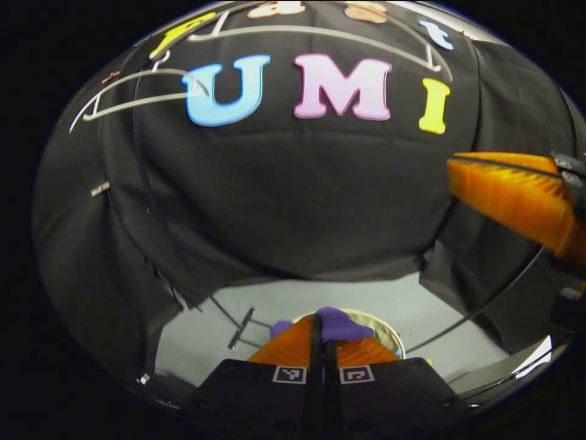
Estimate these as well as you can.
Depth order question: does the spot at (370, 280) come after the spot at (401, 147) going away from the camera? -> Yep.
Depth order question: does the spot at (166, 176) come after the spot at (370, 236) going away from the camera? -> Nope.
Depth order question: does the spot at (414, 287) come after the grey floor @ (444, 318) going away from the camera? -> Yep.
